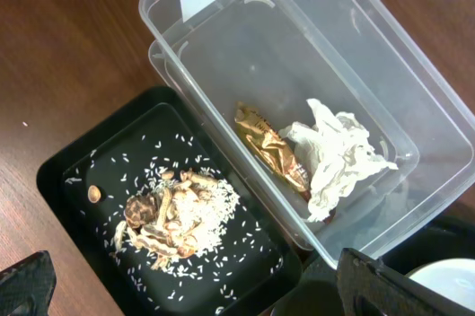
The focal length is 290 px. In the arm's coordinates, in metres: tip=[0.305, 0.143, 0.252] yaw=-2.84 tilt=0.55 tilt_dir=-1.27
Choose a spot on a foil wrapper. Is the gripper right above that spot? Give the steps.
Foil wrapper: at (258, 135)
Going straight down, the gripper lands at: (196, 212)
Offset right in the picture ≈ 0.069 m
Offset up in the picture ≈ 0.090 m
Picture right, in the arm's axes = (cos(yaw), sin(yaw)) = (cos(-2.84), sin(-2.84)) = (-0.955, -0.297)
Picture up, in the arm's axes = (-sin(yaw), cos(yaw)) = (0.297, -0.955)
Move = offset right × picture right + offset up × picture up = 0.069 × (-0.955, -0.297) + 0.090 × (0.297, -0.955) = (-0.039, -0.106) m
Target = tip + move = (0.305, 0.143) + (-0.039, -0.106) = (0.266, 0.037) m
Distance to move = √((-0.039)² + (-0.106)²) = 0.113 m
Lined up (within 0.02 m)? 0.113 ≥ 0.02, so no
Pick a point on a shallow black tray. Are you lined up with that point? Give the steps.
Shallow black tray: at (154, 119)
Going straight down, the gripper lands at: (196, 212)
Offset right in the picture ≈ -0.053 m
Offset up in the picture ≈ 0.112 m
Picture right, in the arm's axes = (cos(yaw), sin(yaw)) = (cos(-2.84), sin(-2.84)) = (-0.955, -0.297)
Picture up, in the arm's axes = (-sin(yaw), cos(yaw)) = (0.297, -0.955)
Move = offset right × picture right + offset up × picture up = -0.053 × (-0.955, -0.297) + 0.112 × (0.297, -0.955) = (0.084, -0.091) m
Target = tip + move = (0.305, 0.143) + (0.084, -0.091) = (0.389, 0.052) m
Distance to move = √(0.084² + (-0.091)²) = 0.124 m
Lined up (within 0.02 m)? 0.124 ≥ 0.02, so no
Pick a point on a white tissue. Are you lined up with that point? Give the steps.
White tissue: at (334, 153)
Going straight down, the gripper lands at: (196, 212)
Offset right in the picture ≈ 0.148 m
Offset up in the picture ≈ 0.067 m
Picture right, in the arm's axes = (cos(yaw), sin(yaw)) = (cos(-2.84), sin(-2.84)) = (-0.955, -0.297)
Picture up, in the arm's axes = (-sin(yaw), cos(yaw)) = (0.297, -0.955)
Move = offset right × picture right + offset up × picture up = 0.148 × (-0.955, -0.297) + 0.067 × (0.297, -0.955) = (-0.121, -0.108) m
Target = tip + move = (0.305, 0.143) + (-0.121, -0.108) = (0.184, 0.035) m
Distance to move = √((-0.121)² + (-0.108)²) = 0.162 m
Lined up (within 0.02 m)? 0.162 ≥ 0.02, so no
